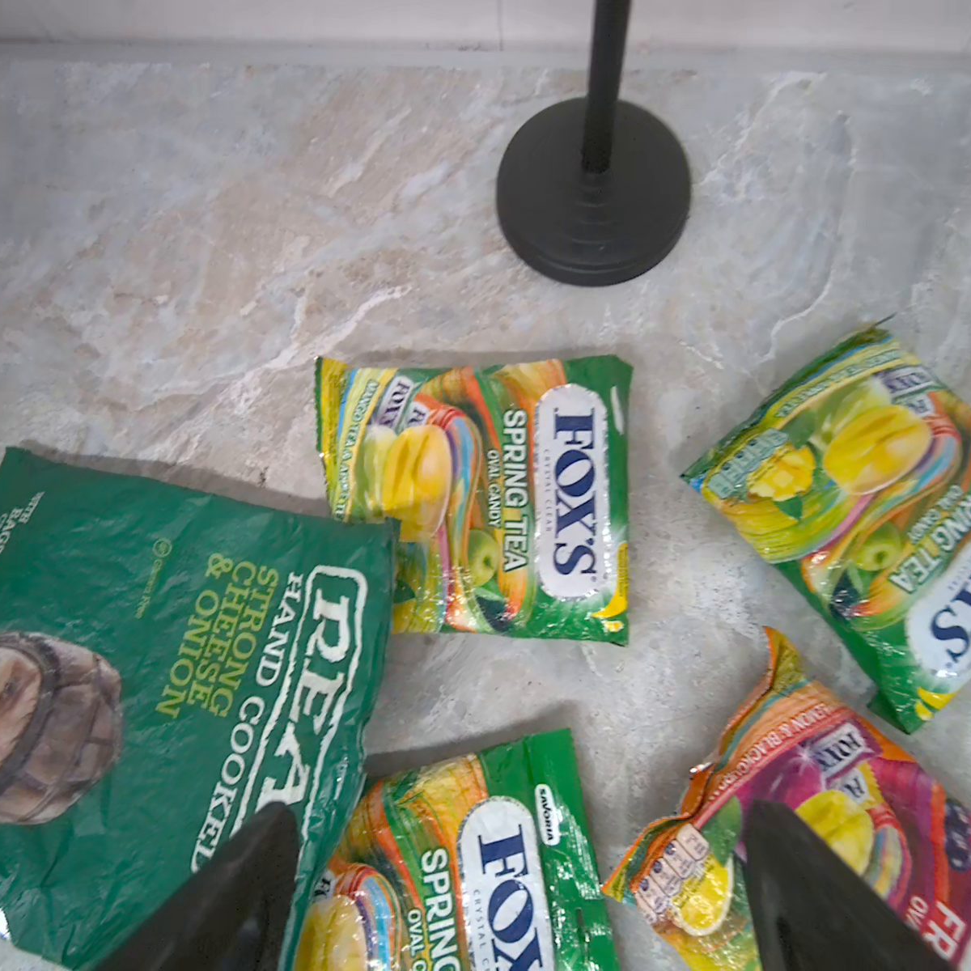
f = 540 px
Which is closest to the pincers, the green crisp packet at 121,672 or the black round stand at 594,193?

When the green crisp packet at 121,672 and the black round stand at 594,193 are compared by distance to the fingertips, the closer is the green crisp packet.

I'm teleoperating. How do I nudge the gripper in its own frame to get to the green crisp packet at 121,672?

The TCP reaches the green crisp packet at 121,672 after a tool-frame translation of 0.190 m left, 0.089 m down and 0.134 m forward.

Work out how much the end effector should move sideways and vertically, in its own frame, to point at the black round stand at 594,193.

To line the gripper up with the black round stand at 594,193 in its own frame, it should move 0.038 m right and 0.101 m up.

